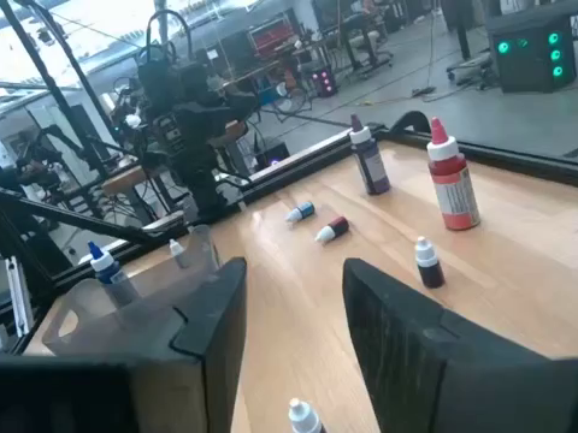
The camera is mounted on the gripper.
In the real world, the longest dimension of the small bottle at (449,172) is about 118 mm.
